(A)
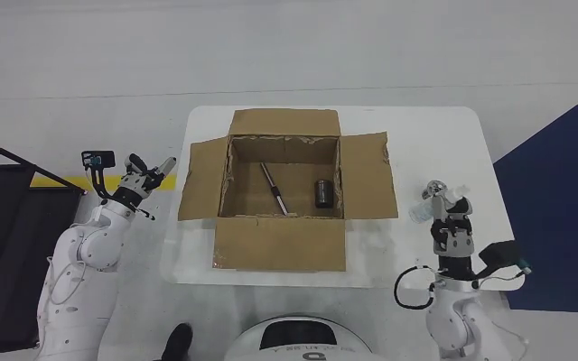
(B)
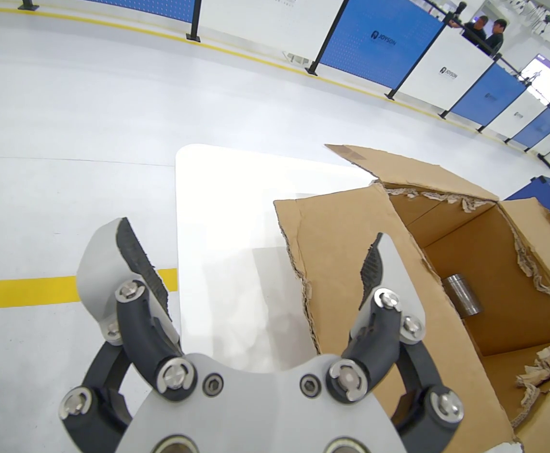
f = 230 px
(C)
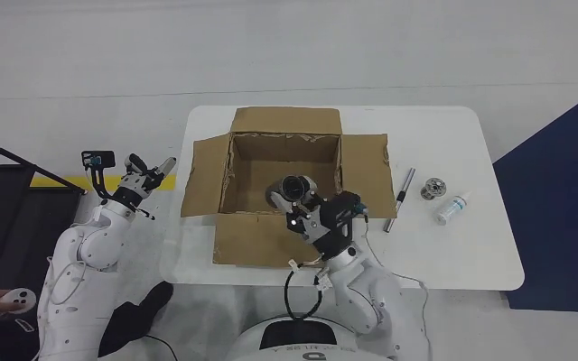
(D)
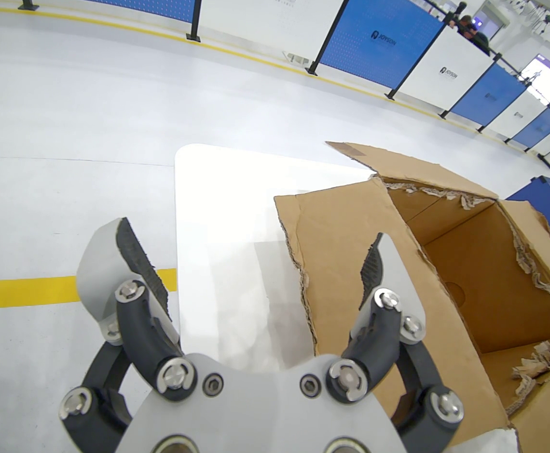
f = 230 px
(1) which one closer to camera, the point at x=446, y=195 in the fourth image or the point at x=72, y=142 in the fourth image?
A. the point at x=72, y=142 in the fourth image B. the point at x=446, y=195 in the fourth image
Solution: B
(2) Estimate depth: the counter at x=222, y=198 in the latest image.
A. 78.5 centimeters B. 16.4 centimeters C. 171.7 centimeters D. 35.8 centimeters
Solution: D
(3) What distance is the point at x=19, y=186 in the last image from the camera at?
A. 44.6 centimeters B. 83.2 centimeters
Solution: B
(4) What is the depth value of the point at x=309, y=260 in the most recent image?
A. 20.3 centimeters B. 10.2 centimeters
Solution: A
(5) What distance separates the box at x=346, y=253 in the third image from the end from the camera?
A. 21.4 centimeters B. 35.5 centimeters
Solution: A
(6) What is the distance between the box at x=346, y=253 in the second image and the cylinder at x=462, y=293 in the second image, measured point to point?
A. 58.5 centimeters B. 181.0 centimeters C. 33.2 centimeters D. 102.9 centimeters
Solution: C
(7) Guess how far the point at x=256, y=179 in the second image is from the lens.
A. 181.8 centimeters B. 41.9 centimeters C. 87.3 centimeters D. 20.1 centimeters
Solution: B
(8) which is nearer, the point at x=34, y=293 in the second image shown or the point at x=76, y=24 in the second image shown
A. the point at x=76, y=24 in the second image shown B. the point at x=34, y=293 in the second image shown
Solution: B
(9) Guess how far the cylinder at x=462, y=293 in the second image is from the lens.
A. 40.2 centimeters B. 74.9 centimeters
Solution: A
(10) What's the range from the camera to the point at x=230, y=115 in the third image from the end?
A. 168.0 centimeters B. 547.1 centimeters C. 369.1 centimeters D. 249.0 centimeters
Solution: A
